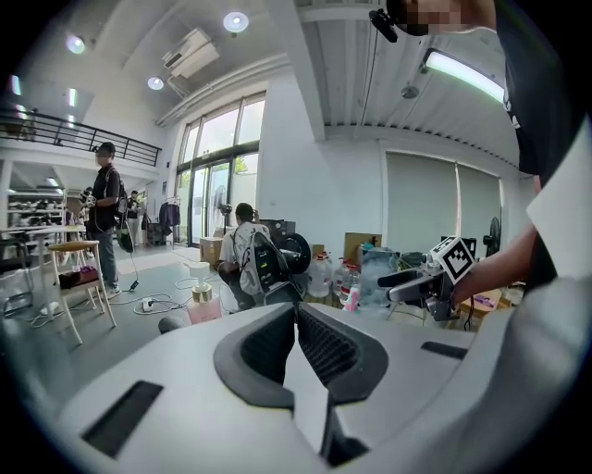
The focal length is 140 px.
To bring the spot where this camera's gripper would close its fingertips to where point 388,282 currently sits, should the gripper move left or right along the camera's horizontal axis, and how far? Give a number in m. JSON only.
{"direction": "right", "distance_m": 0.225}

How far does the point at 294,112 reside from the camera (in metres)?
2.480

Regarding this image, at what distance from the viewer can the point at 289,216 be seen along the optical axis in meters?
2.694

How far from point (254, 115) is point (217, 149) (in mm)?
1439

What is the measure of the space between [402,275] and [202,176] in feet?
16.372

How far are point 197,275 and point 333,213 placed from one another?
246.4cm

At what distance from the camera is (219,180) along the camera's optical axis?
346.8cm

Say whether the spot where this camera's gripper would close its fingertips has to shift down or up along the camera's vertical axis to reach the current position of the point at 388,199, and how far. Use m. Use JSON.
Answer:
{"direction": "up", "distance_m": 0.694}

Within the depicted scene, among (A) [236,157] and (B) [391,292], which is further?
(A) [236,157]

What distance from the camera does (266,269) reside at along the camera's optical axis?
1.173 metres

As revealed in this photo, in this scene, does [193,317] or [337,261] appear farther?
[337,261]

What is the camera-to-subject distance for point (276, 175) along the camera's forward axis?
2.696m

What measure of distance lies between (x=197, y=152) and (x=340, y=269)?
537.5 centimetres

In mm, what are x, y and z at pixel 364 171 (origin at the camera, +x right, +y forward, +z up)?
(1265, 2274, 1163)

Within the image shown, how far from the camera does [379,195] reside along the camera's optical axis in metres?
2.243

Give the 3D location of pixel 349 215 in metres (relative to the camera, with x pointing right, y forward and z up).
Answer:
(0.965, 2.413, 0.362)

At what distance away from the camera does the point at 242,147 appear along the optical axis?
3.094 meters

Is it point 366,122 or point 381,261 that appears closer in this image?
point 381,261

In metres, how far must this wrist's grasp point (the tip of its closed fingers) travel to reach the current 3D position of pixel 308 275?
1.869

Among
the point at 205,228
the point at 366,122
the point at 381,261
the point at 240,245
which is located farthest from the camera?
the point at 205,228

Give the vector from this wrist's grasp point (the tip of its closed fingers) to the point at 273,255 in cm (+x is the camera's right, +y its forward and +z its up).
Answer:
(-20.9, 112.9, -12.5)

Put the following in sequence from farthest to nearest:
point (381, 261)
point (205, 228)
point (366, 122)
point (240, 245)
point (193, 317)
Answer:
point (205, 228) > point (366, 122) > point (381, 261) > point (240, 245) > point (193, 317)

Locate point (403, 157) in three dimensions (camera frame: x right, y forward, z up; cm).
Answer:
(209.0, 209.9, 150.0)

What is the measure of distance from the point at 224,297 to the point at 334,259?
1.699 m

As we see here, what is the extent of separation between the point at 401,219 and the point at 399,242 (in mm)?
414

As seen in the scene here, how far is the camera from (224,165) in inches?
133.50

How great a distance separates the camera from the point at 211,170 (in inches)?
137.96
